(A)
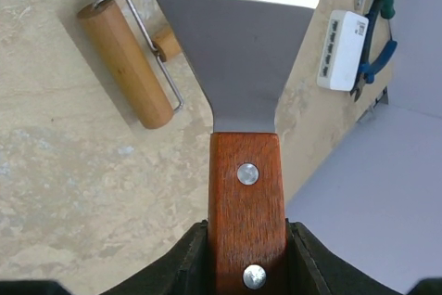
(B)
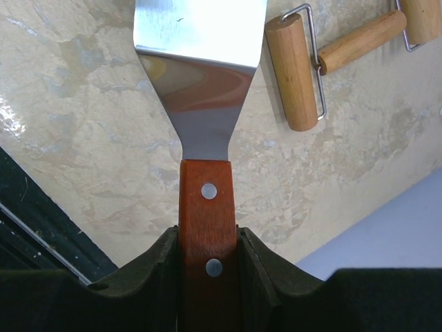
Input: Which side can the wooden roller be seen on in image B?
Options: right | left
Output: right
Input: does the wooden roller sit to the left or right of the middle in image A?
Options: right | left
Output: left
